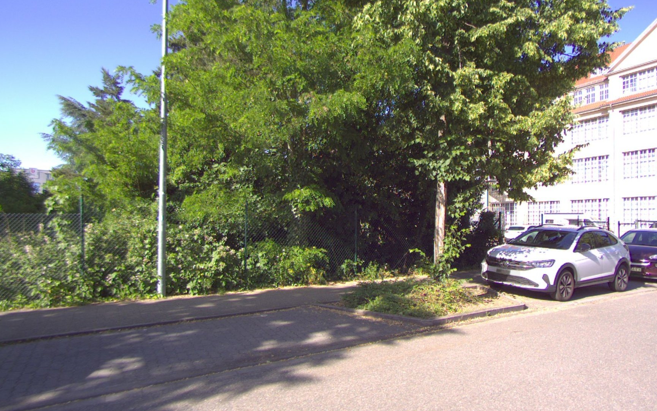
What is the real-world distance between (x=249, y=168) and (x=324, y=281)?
3.76 metres

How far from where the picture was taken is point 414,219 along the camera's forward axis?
1168 centimetres

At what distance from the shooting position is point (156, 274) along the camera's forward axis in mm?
7059

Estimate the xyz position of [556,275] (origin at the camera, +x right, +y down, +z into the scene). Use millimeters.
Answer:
(4696, 1386, 7711)

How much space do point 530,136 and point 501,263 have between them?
8.62 ft

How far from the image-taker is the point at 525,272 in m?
7.76

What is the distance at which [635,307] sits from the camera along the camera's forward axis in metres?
7.00

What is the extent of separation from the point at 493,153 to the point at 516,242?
2.36 meters

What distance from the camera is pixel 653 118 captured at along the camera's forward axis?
43553 mm

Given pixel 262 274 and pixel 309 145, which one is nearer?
pixel 262 274

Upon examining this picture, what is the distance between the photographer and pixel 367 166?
1061cm

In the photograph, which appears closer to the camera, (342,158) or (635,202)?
(342,158)

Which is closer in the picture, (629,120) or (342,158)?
(342,158)

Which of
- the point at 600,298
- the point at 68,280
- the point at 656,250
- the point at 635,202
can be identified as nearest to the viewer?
the point at 68,280

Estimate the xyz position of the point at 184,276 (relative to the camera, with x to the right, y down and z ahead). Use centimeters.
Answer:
(-289, 136, 740)

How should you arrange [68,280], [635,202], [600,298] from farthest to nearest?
1. [635,202]
2. [600,298]
3. [68,280]

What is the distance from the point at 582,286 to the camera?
9.31 meters

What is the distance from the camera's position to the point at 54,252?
25.3 ft

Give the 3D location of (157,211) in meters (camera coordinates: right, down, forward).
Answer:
(-3.90, 0.13, 8.45)

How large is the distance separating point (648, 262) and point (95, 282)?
13789mm

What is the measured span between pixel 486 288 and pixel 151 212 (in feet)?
25.4

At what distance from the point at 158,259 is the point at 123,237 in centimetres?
103

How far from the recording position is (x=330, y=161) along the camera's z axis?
963 centimetres
